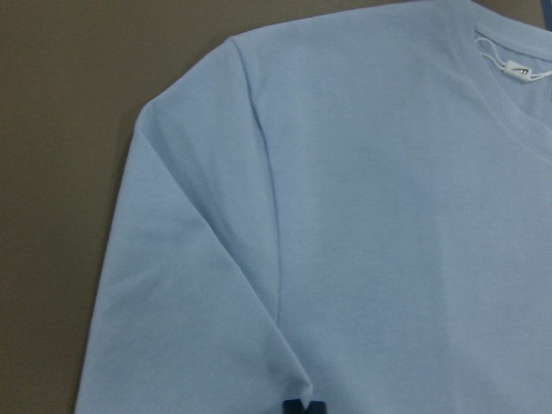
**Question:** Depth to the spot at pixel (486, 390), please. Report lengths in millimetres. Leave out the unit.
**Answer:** 210

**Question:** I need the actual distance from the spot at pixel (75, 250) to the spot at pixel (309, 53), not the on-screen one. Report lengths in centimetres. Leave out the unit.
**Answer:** 16.0

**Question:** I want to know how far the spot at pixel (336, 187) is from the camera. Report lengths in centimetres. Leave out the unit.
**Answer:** 21.5

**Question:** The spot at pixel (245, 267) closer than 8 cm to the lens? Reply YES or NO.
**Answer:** NO

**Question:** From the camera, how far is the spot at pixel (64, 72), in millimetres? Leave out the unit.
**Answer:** 194

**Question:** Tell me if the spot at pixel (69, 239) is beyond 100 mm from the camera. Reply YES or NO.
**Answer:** YES

